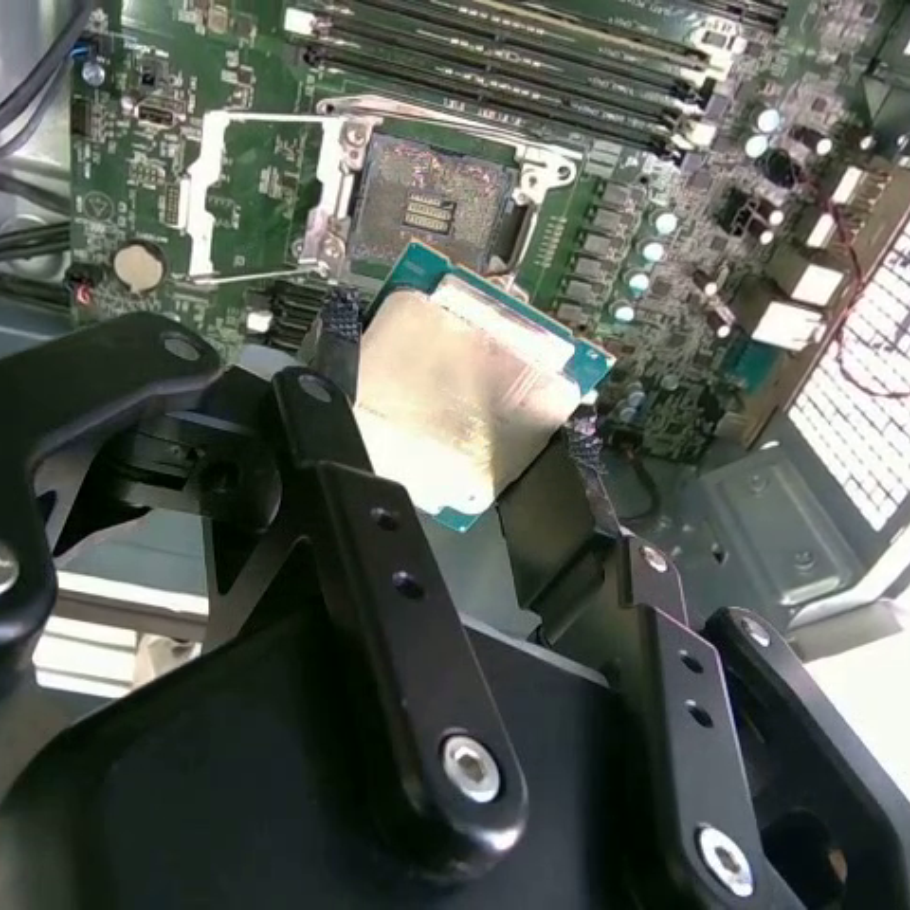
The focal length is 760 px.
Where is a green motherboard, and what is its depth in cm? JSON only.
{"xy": [685, 112], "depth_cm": 27.5}
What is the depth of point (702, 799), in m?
0.072
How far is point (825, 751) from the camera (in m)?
0.094
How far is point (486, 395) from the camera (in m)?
0.142
